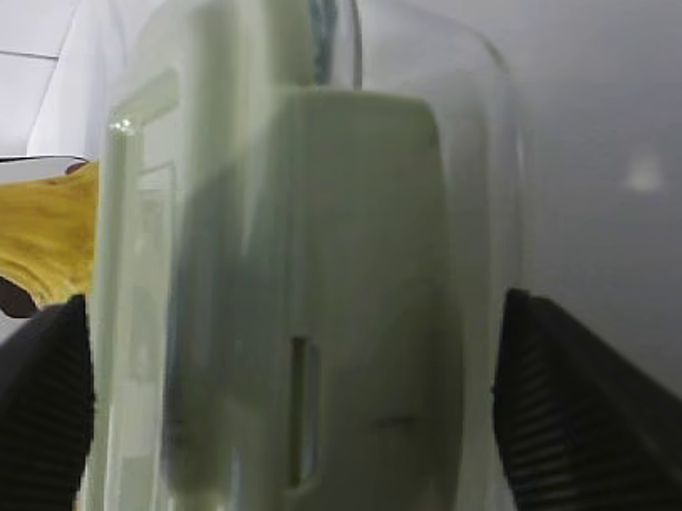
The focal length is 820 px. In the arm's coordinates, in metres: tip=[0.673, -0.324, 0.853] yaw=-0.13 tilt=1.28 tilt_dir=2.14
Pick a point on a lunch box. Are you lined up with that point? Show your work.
Lunch box: pixel (295, 322)
Where the gripper would land, going straight down: (291, 347)
Error right in the image ≈ 0.013 m
Error up in the image ≈ 0.001 m
Image right, in the arm's axes = (cos(yaw), sin(yaw)) = (cos(-0.13), sin(-0.13)) = (0.992, -0.130)
Image up, in the arm's axes = (-sin(yaw), cos(yaw)) = (0.130, 0.992)
Move = error right · image right + error up · image up = 0.013 · (0.992, -0.130) + 0.001 · (0.130, 0.992) = (0.013, -0.001) m
New position = tip + move = (0.673, -0.324) + (0.013, -0.001) = (0.686, -0.325) m
Distance to move = √(0.013² + (-0.001)²) = 0.013 m
Lined up (within 0.02 m)? 0.013 < 0.02, so yes
